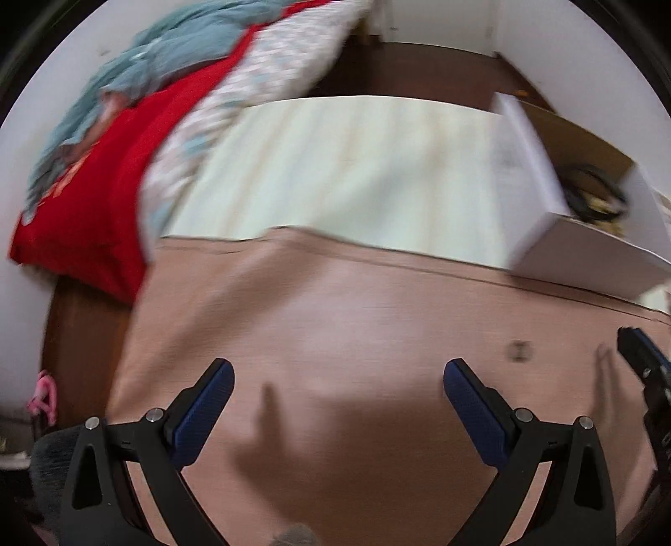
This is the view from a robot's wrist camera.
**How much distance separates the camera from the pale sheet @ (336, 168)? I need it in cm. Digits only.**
20.1

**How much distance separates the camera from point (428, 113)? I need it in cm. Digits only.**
21.8

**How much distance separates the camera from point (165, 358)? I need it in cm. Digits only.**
15.2

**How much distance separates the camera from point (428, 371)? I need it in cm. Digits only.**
13.6

